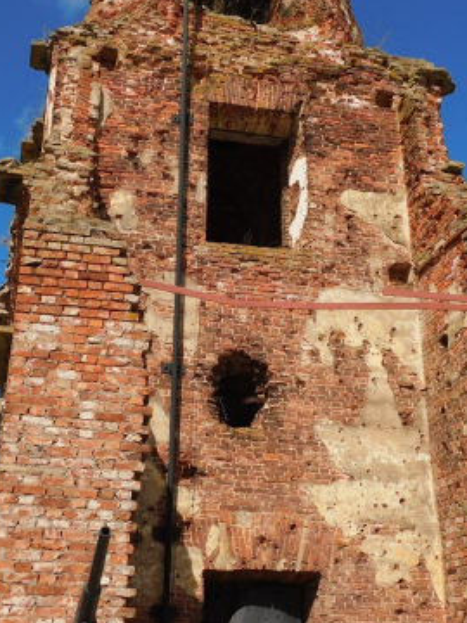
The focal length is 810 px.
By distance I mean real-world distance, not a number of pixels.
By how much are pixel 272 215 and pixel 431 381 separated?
4.29 meters

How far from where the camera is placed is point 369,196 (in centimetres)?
863

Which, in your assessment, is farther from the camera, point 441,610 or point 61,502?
point 441,610

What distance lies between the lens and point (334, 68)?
30.0 feet

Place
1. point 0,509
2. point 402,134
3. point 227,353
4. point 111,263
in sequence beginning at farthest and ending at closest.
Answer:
point 402,134, point 227,353, point 111,263, point 0,509

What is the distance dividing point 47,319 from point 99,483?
125 cm

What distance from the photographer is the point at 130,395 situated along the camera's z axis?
5.84 metres

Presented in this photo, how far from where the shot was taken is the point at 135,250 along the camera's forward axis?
7668mm

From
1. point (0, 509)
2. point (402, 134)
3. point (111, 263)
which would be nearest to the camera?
point (0, 509)

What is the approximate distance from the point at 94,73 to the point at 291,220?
2609 millimetres

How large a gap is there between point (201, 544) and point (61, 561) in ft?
5.56

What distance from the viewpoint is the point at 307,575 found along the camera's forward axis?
6.99m

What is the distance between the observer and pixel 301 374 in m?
7.57

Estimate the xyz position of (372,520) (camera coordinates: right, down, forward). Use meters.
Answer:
(1.22, 1.82, 7.21)

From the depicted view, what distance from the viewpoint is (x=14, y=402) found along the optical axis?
561cm

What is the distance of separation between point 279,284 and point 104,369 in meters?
2.50

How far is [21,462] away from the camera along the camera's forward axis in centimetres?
547

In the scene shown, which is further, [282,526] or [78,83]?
[78,83]

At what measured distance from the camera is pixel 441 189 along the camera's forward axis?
803 centimetres

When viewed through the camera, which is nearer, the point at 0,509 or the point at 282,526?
the point at 0,509

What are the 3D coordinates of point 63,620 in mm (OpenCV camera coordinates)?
(-1067, 1927, 5193)

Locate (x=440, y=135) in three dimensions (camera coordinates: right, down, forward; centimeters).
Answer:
(228, -194, 886)

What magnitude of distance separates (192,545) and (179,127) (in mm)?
4174
